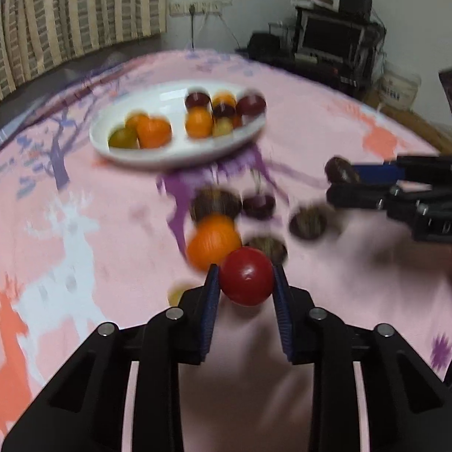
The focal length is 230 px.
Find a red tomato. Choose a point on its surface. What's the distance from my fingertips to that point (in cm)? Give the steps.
Where the fingertips would meet: at (244, 274), depth ~ 13.1 cm
Red tomato: at (247, 279), depth ~ 10.6 cm
Ahead = object depth - fingertip depth = 10.6 - 13.1 = -2.5 cm
Right of the fingertips ~ 0.1 cm
Down from the fingertips ~ -0.4 cm
Straight-line distance = sqrt(ahead**2 + right**2 + down**2) = sqrt((-2.5)**2 + 0.1**2 + (-0.4)**2) = 2.5 cm
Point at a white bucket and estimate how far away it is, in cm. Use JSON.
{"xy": [398, 85], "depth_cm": 92.1}
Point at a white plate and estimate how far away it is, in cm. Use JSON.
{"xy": [163, 100], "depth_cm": 35.2}
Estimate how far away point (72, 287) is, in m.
0.15
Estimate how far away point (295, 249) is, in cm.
18.8
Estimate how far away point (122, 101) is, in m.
0.31
